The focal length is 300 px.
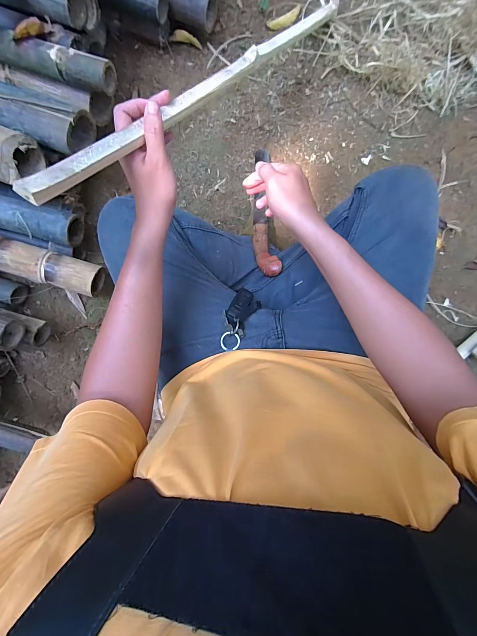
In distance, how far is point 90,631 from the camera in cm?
15.0

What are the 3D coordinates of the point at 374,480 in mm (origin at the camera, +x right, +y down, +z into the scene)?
(92, 110, 203)

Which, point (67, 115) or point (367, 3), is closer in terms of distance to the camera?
point (67, 115)

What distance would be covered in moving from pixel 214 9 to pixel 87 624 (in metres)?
1.024

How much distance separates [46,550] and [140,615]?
0.074 meters

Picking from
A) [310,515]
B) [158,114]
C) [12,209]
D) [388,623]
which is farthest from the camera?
[12,209]

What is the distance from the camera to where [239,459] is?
23.7 centimetres

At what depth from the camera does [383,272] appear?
0.489m

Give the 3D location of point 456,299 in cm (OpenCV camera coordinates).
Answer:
(54.0, -4.5, 74.1)

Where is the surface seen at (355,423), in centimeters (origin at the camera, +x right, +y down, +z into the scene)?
(10.7, 9.7, 27.4)

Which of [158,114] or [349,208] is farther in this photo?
[349,208]

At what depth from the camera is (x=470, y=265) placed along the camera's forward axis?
0.738m

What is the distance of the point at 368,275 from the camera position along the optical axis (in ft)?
1.199

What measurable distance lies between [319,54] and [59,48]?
597 millimetres

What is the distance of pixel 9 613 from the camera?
16.0 cm

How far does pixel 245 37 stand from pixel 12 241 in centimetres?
74.8

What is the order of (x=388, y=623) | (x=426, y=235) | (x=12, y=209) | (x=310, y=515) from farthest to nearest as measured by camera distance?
(x=12, y=209)
(x=426, y=235)
(x=310, y=515)
(x=388, y=623)

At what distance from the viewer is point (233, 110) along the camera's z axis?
751 millimetres

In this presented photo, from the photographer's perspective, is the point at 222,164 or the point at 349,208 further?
the point at 222,164

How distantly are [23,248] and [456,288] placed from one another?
1.027m

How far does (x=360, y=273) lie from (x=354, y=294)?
26 millimetres

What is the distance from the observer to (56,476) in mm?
259

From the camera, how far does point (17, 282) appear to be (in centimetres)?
78.4
